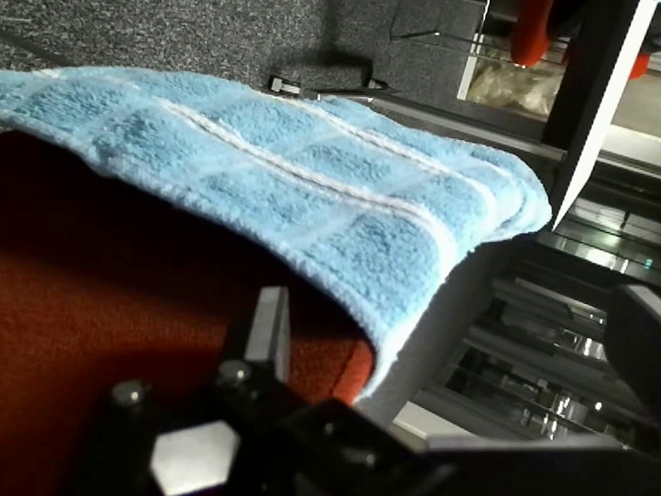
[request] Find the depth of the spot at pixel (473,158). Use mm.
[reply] 296 mm.
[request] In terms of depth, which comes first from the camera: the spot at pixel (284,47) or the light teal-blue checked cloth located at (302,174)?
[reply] The light teal-blue checked cloth located at (302,174).
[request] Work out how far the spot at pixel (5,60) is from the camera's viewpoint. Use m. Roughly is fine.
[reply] 0.82 m.
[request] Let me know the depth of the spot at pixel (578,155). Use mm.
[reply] 1056 mm.
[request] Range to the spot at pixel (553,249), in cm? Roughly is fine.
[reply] 706 cm.
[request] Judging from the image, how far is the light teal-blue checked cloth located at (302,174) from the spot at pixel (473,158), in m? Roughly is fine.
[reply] 0.11 m.
